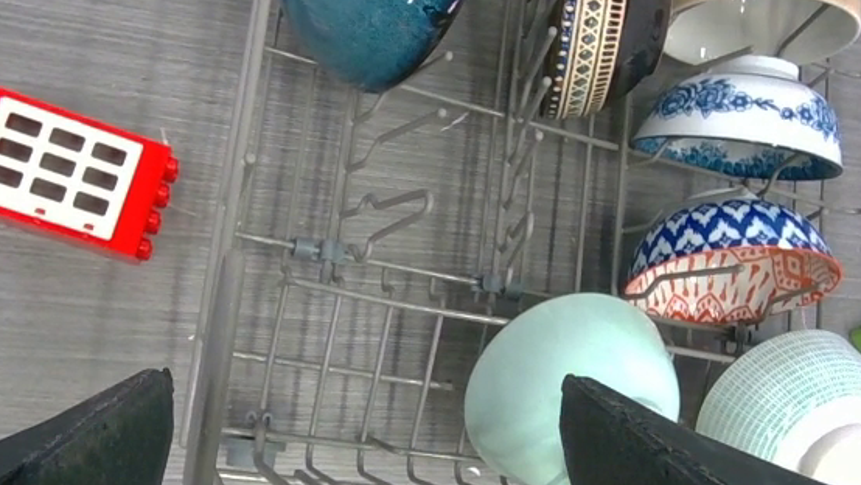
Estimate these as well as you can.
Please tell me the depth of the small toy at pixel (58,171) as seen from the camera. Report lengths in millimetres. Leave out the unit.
345
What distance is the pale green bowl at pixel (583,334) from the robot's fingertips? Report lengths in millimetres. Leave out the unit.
208
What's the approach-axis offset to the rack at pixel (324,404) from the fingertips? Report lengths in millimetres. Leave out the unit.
133
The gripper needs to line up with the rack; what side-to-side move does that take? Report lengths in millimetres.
left 28
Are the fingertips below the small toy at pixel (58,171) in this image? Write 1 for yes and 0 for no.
1
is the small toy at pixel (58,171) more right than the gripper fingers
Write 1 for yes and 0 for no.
0
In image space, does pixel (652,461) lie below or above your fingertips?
below
